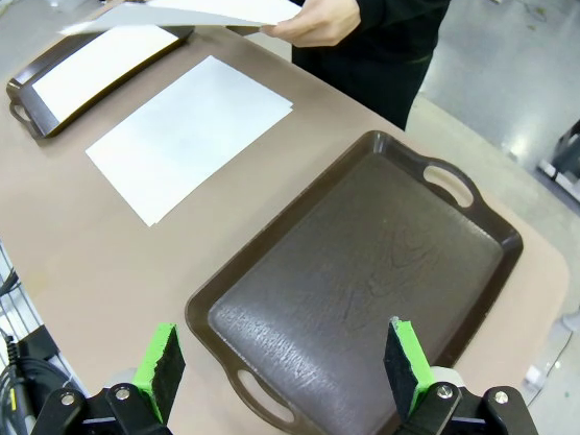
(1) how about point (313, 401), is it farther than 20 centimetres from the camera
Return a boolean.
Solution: true
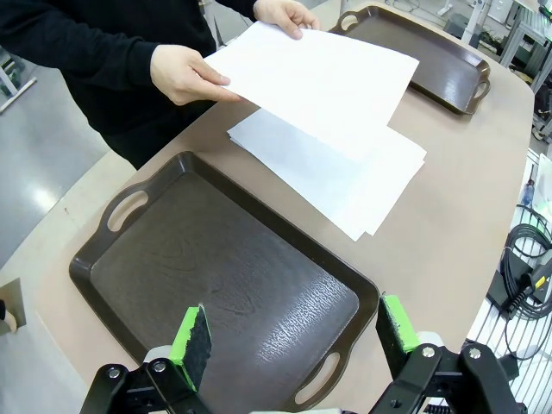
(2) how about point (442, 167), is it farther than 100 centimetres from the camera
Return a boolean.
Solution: false
